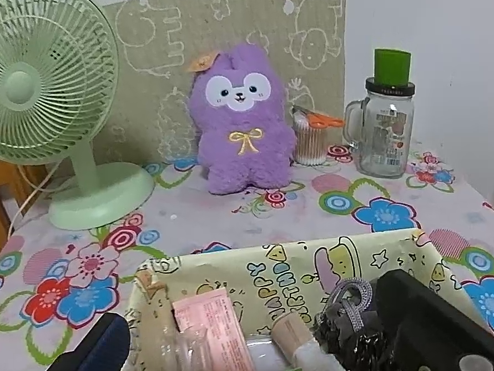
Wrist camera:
Query: Applying a synthetic depth-of-field filter focused right near the lens, which would lose more detail, the purple plush toy or the green desk fan?
Result: the purple plush toy
Query: Taking horizontal pixel position as a number rising toward the right, does the green lid score higher than the purple plush toy?
Result: yes
Query: Is it a mistake to think the purple plush toy is larger in real life than the green lid?
Result: no
Query: If the gripper drifted off the green desk fan and ended up over the purple plush toy, which way did it drift, left or right?
Result: right
Query: To guide a person at the camera from the green lid to the green desk fan, do I say go right or left?
Result: left
Query: In a depth image where larger numbers mean farther from the camera, which would have the smaller value, the green desk fan or the green lid?
Result: the green desk fan
